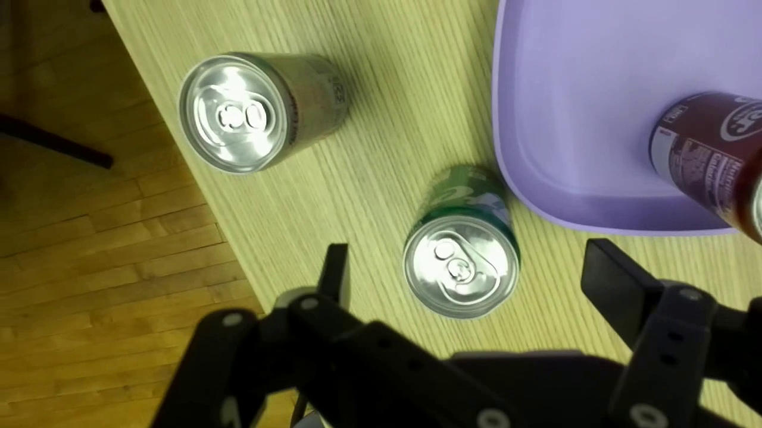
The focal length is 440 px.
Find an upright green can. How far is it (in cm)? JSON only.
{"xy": [464, 208], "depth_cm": 20.9}
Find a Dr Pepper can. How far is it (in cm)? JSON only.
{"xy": [709, 148], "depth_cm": 20.8}
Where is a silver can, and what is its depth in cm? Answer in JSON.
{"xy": [268, 112], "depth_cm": 19.5}
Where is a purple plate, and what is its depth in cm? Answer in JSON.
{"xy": [571, 137], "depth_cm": 27.6}
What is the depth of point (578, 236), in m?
0.297
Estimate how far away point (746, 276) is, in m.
0.285
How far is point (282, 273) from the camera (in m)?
0.349
